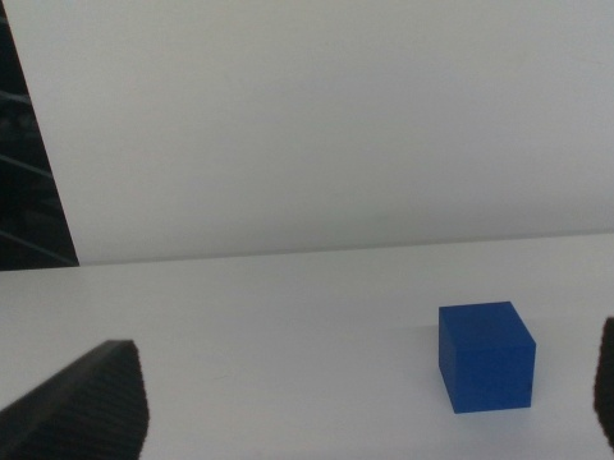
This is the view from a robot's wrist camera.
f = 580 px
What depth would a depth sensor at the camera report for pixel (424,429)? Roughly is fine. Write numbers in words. thirty-six centimetres
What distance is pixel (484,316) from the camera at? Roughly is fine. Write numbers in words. thirty-eight centimetres
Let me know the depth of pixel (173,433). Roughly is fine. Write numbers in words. thirty-eight centimetres
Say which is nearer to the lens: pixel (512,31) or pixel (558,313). pixel (558,313)
